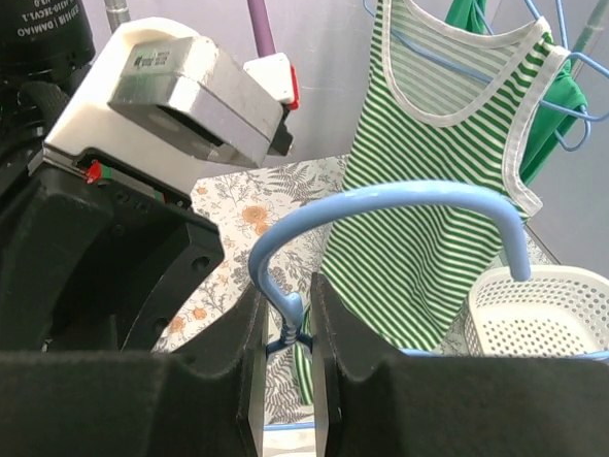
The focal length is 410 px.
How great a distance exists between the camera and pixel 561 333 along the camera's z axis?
61.9 centimetres

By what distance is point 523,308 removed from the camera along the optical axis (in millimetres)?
638

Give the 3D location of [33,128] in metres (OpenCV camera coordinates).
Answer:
(-0.114, -0.042, 0.166)

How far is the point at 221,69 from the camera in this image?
11.8cm

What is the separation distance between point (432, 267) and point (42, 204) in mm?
433

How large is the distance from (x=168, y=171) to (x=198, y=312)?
1.578 ft

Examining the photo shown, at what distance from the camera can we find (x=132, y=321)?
0.521ft

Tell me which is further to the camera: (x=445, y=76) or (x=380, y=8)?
(x=380, y=8)

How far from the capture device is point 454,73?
1.413 ft

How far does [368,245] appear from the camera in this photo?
57.7 cm

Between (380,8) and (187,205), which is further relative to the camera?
(380,8)

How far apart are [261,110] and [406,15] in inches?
17.28

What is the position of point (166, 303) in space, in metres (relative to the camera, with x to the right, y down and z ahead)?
(-0.057, 0.031, 0.166)

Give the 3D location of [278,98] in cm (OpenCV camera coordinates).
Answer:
(-0.9, -4.6, 14.3)

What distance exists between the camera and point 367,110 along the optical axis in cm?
55.1

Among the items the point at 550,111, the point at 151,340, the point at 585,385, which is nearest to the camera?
the point at 585,385

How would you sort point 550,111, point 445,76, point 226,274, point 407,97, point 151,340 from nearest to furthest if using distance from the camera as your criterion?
1. point 151,340
2. point 550,111
3. point 445,76
4. point 407,97
5. point 226,274

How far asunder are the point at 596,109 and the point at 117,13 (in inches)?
26.55

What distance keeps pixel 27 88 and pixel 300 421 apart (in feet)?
1.566

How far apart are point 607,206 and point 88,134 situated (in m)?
0.742

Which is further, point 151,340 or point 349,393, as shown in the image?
point 151,340

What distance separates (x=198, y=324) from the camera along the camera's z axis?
1.954 ft

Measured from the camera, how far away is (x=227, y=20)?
63.1 centimetres
